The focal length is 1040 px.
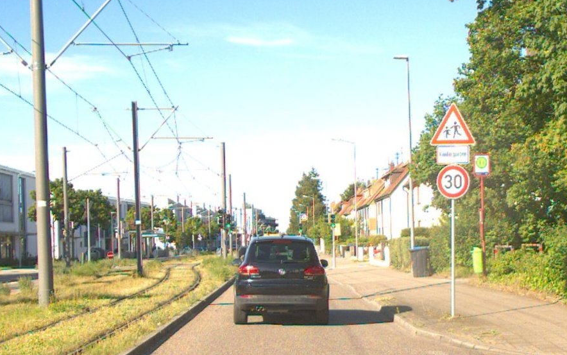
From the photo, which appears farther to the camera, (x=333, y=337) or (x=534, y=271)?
(x=534, y=271)

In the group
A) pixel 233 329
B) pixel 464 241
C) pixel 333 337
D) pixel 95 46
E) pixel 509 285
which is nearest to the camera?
pixel 333 337

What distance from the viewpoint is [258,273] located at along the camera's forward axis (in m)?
19.1

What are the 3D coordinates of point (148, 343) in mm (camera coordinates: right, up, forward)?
(-2003, -2353, 15369)

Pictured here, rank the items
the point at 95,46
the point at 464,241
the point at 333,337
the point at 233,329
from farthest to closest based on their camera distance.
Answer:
the point at 464,241 > the point at 95,46 > the point at 233,329 > the point at 333,337

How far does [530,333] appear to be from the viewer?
51.7ft

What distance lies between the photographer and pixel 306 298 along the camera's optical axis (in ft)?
62.0

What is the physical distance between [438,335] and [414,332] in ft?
5.38

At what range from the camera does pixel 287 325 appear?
1950 centimetres

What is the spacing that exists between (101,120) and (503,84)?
75.0 ft

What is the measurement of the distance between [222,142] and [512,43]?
39340 millimetres

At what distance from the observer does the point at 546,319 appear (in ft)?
57.3

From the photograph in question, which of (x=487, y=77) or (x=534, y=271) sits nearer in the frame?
(x=534, y=271)

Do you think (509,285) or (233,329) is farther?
(509,285)

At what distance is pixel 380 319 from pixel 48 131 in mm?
8702

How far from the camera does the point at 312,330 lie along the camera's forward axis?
1850 centimetres

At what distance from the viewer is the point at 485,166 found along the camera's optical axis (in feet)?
97.6

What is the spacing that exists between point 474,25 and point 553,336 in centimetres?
1363

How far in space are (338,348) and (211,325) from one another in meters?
4.68

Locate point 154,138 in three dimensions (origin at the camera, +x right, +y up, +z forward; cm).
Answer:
(-547, 154, 4438)

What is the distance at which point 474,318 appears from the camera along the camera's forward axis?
18.3 meters

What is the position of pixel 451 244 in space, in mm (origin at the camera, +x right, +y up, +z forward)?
(5800, -2219, 35491)

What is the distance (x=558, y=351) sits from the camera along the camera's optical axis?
1407 cm
